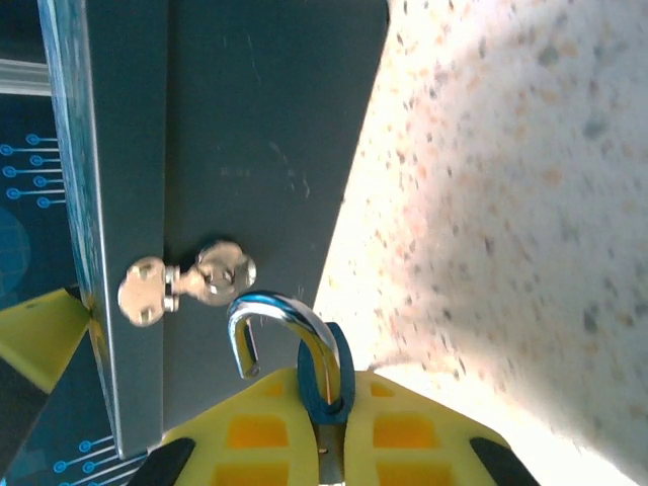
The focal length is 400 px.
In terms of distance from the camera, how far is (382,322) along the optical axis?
12.8 centimetres

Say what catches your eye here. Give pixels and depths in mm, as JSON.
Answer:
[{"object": "padlock", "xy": [326, 389], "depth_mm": 75}, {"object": "small silver latch", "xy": [189, 282], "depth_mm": 115}, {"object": "box", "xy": [244, 133], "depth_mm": 101}]

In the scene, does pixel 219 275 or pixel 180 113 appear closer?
pixel 180 113

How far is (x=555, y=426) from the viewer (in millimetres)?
86

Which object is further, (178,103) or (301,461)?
(178,103)

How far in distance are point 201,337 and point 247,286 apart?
0.03 metres

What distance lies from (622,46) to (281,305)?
0.07 meters

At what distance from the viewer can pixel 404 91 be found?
4.24 inches

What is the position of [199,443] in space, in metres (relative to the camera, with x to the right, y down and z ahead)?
(-0.020, 0.031, 0.063)

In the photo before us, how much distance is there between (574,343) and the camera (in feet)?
0.26

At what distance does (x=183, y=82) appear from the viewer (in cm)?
8.6

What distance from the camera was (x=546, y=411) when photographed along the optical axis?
0.09 metres

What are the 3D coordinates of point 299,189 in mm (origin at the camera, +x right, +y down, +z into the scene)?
(-8, -18, 122)

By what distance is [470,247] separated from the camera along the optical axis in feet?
0.32

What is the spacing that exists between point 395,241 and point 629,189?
2.35 inches

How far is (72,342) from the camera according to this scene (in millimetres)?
165

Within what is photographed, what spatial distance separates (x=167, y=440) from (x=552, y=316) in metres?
0.08

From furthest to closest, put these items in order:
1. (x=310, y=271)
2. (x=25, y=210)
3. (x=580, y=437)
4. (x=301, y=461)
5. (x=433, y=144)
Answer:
(x=25, y=210)
(x=310, y=271)
(x=433, y=144)
(x=580, y=437)
(x=301, y=461)
